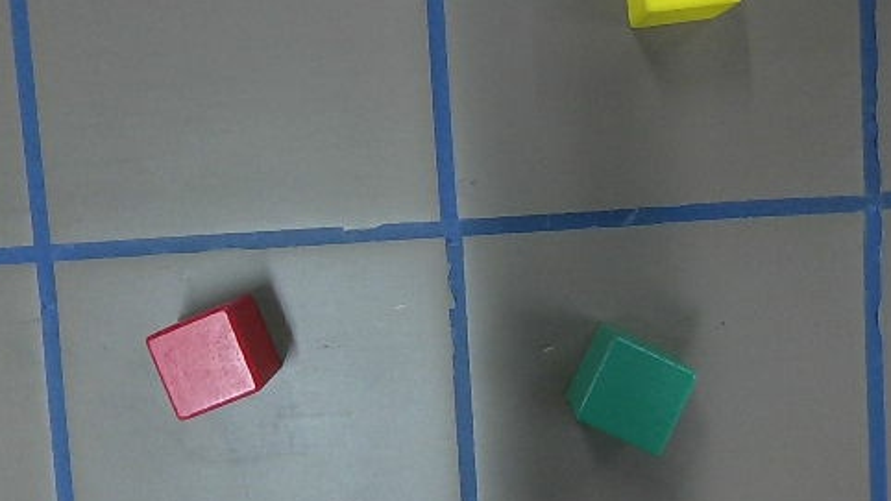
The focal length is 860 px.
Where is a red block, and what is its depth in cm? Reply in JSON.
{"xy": [215, 359], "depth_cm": 45.3}
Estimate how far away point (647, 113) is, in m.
0.488
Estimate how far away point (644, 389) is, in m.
0.447
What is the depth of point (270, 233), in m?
0.498
